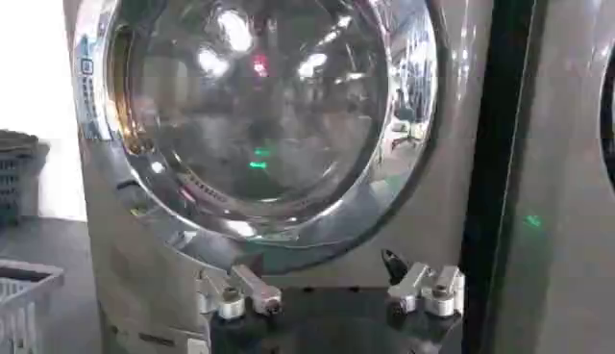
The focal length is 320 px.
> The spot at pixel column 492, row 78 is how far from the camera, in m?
about 0.418 meters
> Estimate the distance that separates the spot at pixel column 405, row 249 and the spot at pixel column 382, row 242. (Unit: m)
about 0.035 meters
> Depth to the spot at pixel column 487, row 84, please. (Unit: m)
about 0.423 meters
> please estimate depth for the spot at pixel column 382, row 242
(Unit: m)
about 0.479 meters
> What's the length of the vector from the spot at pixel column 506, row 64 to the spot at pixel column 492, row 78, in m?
about 0.022 meters
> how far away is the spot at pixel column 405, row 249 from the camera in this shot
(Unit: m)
about 0.472 meters
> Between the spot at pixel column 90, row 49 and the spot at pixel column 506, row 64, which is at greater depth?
the spot at pixel column 90, row 49
